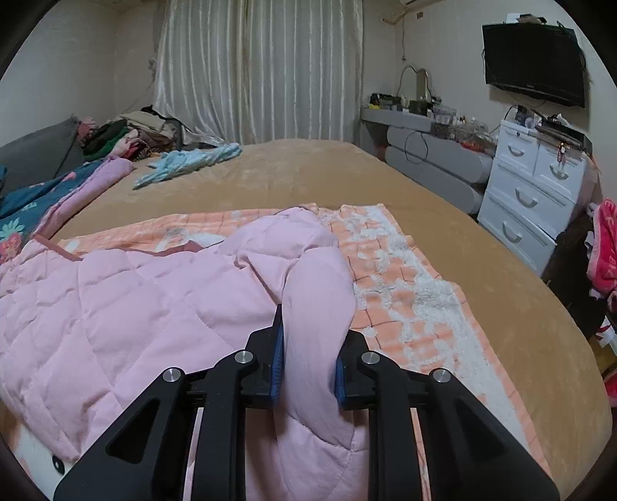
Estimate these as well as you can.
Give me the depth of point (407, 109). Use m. 1.89
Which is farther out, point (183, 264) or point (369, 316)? point (369, 316)
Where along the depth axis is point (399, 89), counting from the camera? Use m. 2.08
